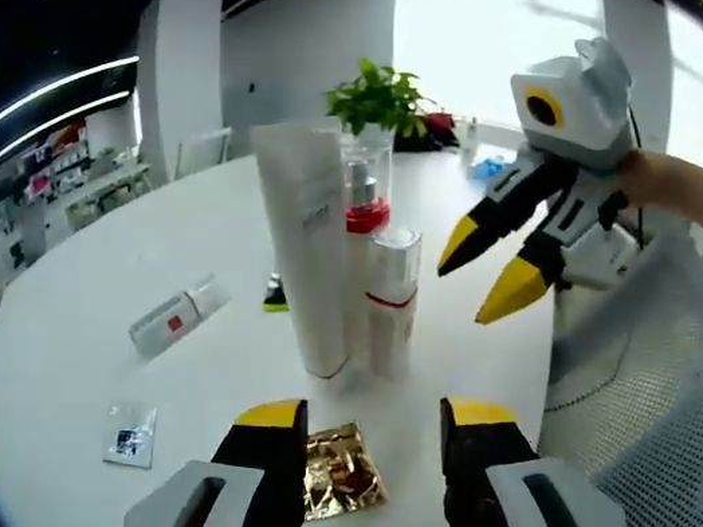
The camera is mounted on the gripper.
Give me the range from the camera to the plant at pixel 377,97. Answer in feet. Round it. Digits only.
Answer:
3
What's the depth to pixel 171,126 (feet)? Round it. Digits only.
Answer:
6
What distance separates the red label at pixel 176,318 from pixel 432,484 (feet)? Round it. Digits only.
Answer:
1
Which of the tall white tube at pixel 307,251 and the red label at pixel 176,318 is the camera farther from?
Answer:
red label
What is the direct line distance between the plant at pixel 377,97 and the gold sachet at pixel 344,470 (feet)? Round it. Digits only.
Answer:
3
Let me check the distance from the tall white tube at pixel 307,251 to pixel 180,90. Answer in feet. Round it. Digits only.
Answer:
9
